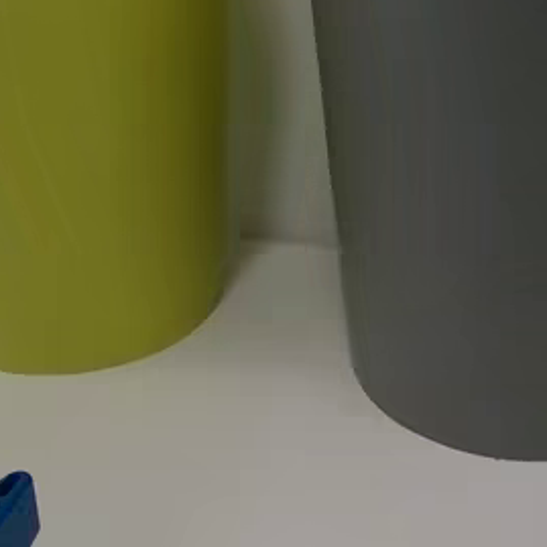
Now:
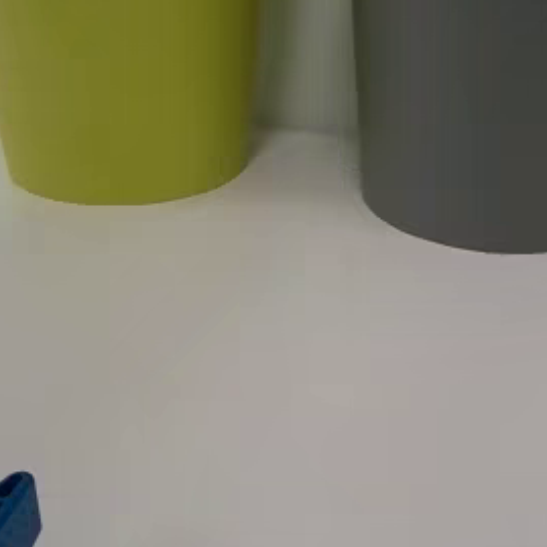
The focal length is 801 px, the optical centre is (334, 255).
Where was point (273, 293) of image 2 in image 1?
[211, 541]
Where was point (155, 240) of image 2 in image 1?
[83, 438]
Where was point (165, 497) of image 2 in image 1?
out of view
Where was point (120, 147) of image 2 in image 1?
[49, 311]
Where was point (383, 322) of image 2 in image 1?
out of view
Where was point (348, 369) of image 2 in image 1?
out of view
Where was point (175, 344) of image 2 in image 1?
out of view
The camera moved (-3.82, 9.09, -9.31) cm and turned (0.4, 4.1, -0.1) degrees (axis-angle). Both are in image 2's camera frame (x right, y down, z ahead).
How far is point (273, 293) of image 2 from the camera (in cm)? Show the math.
Same point in image 1: (211, 541)
Lens distortion: small
Corrected for the turn = (211, 541) rotated by (-0.4, -4.1, 0.1) degrees = (151, 551)
Disparity in y = 551 - 293 = 258 px
Pixels from centre = 551 - 255 = 296 px
Depth = (focal length * move down - pixels from centre * move ahead) / disparity = (801 * 9.09 - 296 * (-9.31)) / 258 = (7281.09 - (-2755.76)) / 258 = 10036.85 / 258 = 38.9 cm
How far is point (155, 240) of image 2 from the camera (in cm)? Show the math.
Same point in image 1: (83, 438)
Lens distortion: small
Corrected for the turn = (83, 438) rotated by (-0.4, -4.1, 0.1) degrees = (18, 448)
Disparity in y = 448 - 240 = 208 px
Pixels from centre = 448 - 255 = 193 px
Depth = (focal length * move down - pixels from centre * move ahead) / disparity = (801 * 9.09 - 193 * (-9.31)) / 208 = (7281.09 - (-1796.83)) / 208 = 9077.92 / 208 = 43.6 cm
